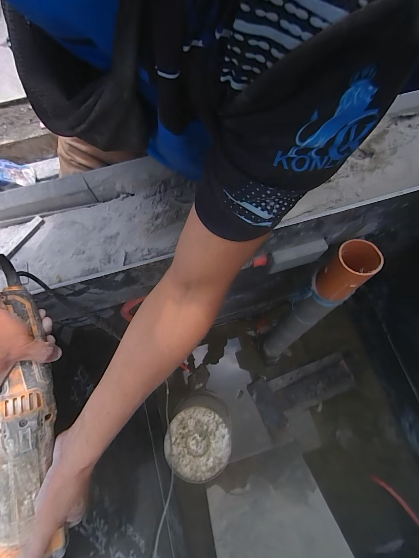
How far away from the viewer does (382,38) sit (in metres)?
0.121

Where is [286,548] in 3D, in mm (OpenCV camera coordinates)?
(275, 958, 926)

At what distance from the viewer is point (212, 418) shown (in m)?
1.030

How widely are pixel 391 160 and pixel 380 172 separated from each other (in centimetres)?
4.0

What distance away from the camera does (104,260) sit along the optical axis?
0.477 m

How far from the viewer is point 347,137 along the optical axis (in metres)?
0.170

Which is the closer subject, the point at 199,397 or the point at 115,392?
the point at 115,392

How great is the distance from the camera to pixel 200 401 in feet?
4.392

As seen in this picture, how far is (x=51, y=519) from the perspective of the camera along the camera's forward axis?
0.280 metres

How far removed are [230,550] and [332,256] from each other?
1148mm

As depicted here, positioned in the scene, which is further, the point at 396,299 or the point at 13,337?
the point at 396,299

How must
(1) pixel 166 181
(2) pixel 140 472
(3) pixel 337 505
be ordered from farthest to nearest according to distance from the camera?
(3) pixel 337 505, (2) pixel 140 472, (1) pixel 166 181

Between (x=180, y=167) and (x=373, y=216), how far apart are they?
38.2 centimetres

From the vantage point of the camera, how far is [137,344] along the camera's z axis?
0.980 ft

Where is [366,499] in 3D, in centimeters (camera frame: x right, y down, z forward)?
(69.0, 97.1, 114.6)

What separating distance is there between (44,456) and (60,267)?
0.299m

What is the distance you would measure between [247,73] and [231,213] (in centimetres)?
9.1

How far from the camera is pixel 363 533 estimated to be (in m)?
1.091

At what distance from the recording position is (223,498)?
112.1 cm

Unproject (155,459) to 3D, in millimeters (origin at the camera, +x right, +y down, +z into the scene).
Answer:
(-226, 758, 1095)

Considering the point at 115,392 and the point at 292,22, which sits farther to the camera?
the point at 115,392

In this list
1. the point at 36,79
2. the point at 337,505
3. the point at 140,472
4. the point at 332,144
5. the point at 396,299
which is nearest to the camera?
the point at 332,144

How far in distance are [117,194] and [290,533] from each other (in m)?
1.279
